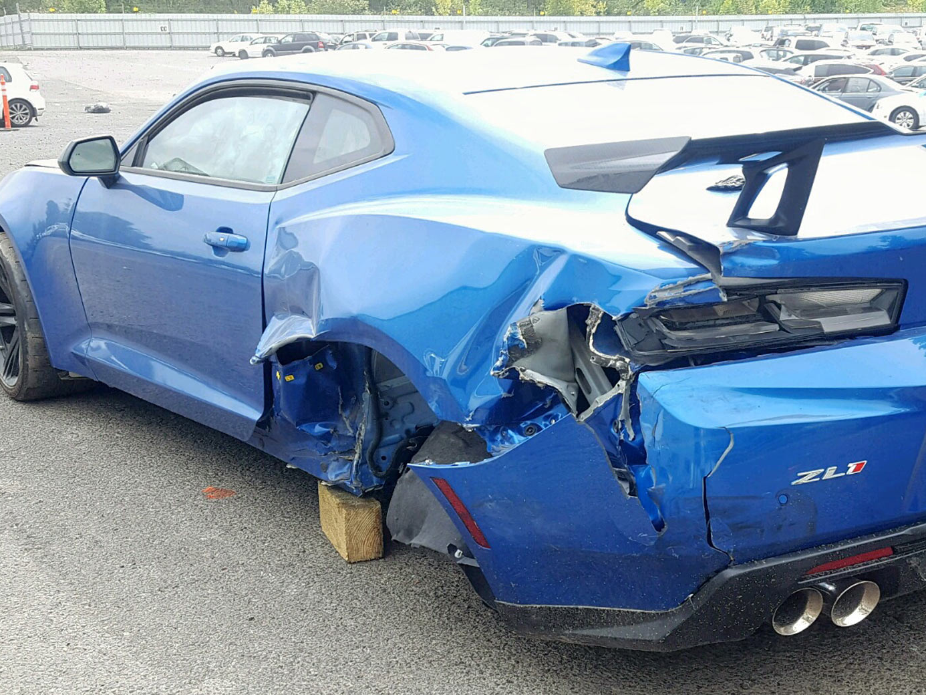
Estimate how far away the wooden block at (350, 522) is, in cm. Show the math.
Endpoints: (349, 493), (349, 563)
Real size ≈ 21.0 cm
Apparent size = 563 − 493 = 70 px
Focal length ≈ 1100 px
Depth = focal length × real size / apparent size = 1100 × 21.0 / 70 = 330.0 cm
